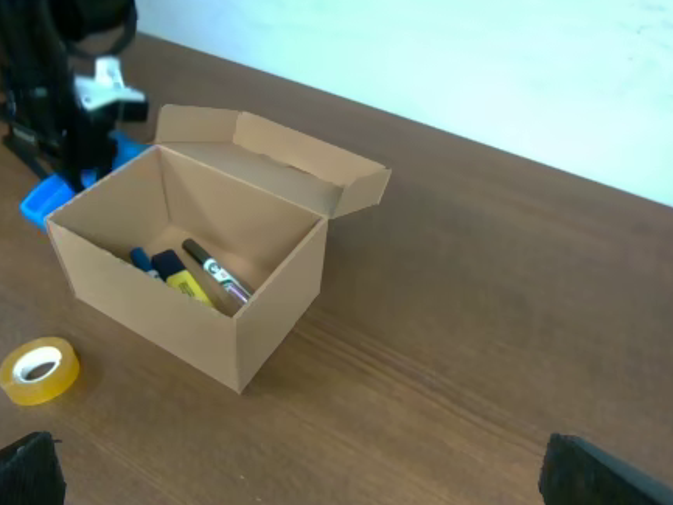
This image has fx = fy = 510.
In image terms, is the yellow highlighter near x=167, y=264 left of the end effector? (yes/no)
Yes
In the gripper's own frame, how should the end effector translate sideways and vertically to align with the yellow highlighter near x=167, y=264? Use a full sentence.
The alignment correction needed for the yellow highlighter near x=167, y=264 in the gripper's frame is 5.5 inches to the left and 5.0 inches down.
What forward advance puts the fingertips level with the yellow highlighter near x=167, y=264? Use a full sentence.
The along-axis distance from the fingertips to the yellow highlighter near x=167, y=264 works out to 15.1 inches.
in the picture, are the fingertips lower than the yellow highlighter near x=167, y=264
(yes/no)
Yes.
